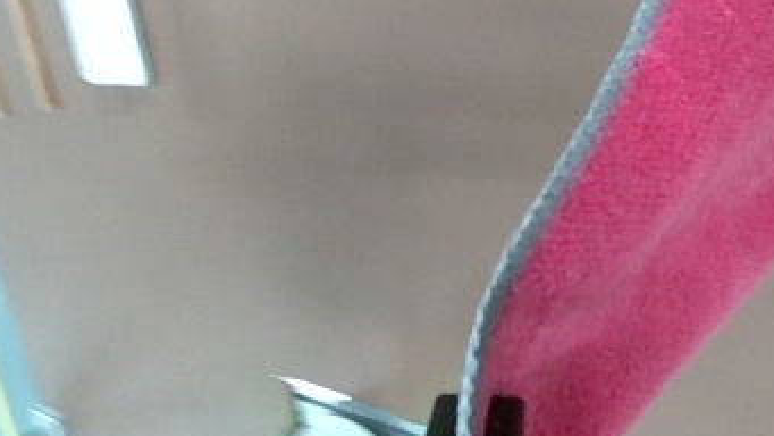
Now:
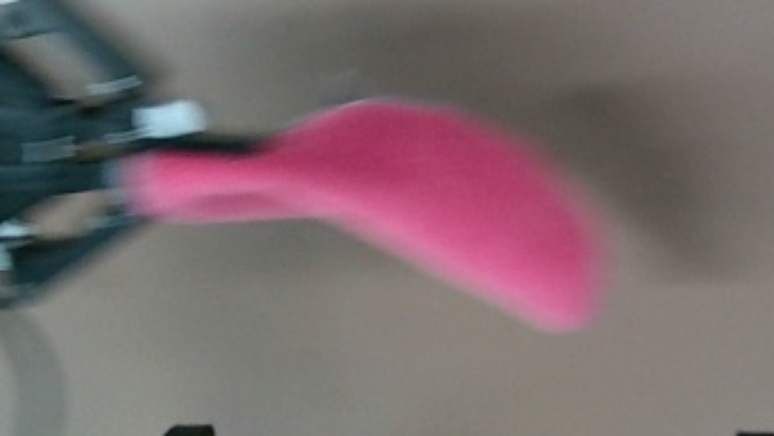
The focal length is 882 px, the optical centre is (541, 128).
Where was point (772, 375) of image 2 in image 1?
out of view
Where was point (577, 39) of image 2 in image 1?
out of view
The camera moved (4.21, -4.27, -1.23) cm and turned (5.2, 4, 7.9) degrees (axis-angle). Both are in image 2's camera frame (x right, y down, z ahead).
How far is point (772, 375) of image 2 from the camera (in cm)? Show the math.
In image 1: out of view, so can't triangulate
Depth: about 58.8 cm
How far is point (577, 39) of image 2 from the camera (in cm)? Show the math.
In image 1: out of view, so can't triangulate
Depth: about 57.1 cm
